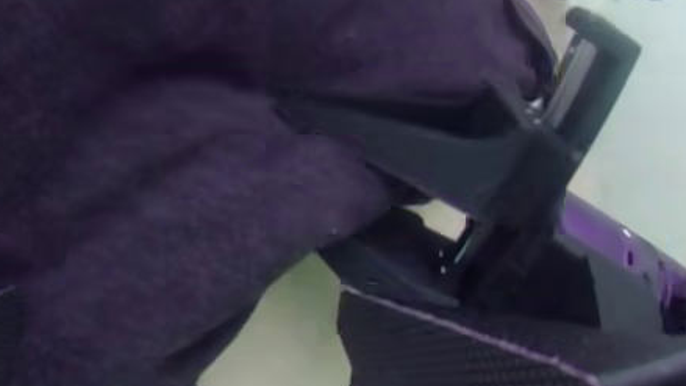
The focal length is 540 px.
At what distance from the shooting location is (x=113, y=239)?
11.3 centimetres

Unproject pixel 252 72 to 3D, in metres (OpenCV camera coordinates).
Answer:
(-0.025, -0.034, 0.148)

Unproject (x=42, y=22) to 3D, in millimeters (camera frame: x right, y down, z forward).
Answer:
(-62, -37, 98)

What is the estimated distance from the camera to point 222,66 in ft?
0.46

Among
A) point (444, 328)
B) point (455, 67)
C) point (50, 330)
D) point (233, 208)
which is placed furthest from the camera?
point (455, 67)

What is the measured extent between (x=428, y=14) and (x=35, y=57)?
0.14 meters

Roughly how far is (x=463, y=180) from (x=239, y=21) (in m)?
0.08

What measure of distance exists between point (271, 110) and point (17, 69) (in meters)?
0.07

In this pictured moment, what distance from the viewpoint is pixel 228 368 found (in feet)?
0.60

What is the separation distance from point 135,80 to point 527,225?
128 mm

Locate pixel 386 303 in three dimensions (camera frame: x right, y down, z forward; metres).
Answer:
(0.009, 0.020, 0.097)

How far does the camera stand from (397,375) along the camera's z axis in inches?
3.67

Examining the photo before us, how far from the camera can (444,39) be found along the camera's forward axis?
191mm

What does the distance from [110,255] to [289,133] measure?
6.2 cm

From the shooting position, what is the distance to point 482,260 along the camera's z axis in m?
0.18

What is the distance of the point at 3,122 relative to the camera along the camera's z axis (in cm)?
9.5

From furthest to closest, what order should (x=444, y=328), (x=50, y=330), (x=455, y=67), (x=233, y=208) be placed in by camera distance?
(x=455, y=67) → (x=233, y=208) → (x=50, y=330) → (x=444, y=328)

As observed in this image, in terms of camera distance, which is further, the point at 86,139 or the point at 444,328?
the point at 86,139

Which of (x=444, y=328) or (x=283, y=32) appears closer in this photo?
(x=444, y=328)

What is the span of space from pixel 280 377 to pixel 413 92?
11.8 centimetres

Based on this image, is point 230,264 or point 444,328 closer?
point 444,328

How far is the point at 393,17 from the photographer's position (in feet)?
0.59

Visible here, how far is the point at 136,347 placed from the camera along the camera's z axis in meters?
0.11
